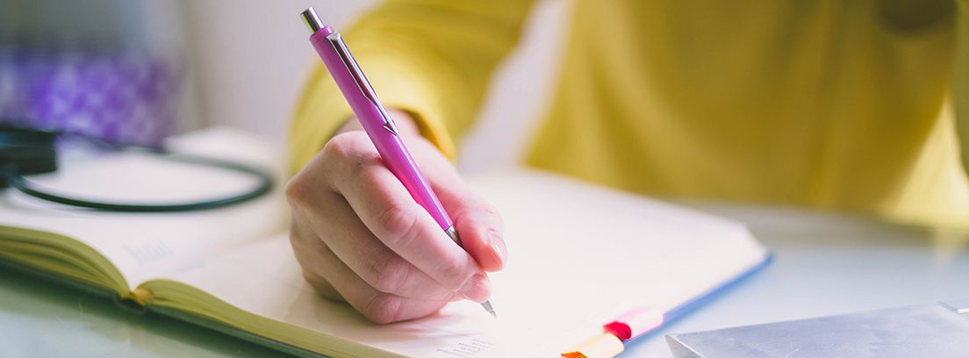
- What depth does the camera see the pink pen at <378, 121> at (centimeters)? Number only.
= 40.3
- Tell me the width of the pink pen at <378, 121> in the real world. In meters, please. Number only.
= 0.009
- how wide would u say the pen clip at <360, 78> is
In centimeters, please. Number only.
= 0.4
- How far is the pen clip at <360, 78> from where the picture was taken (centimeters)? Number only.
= 40.4
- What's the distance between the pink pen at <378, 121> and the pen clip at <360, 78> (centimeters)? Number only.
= 1.7
